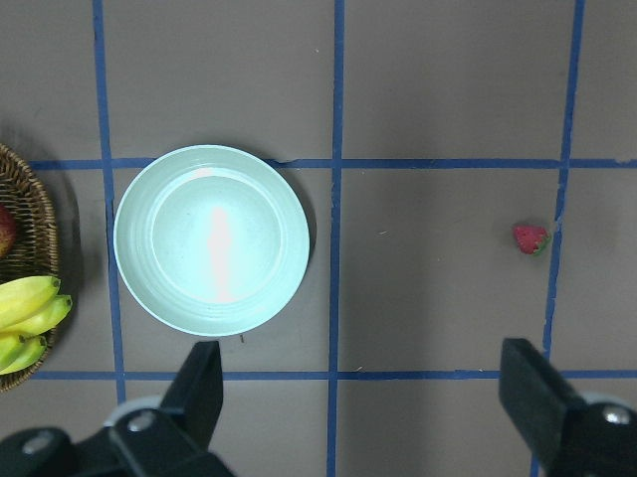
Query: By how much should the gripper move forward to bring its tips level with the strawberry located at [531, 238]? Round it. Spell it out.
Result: Thirty-two centimetres
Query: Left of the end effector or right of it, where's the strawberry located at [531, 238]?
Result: Right
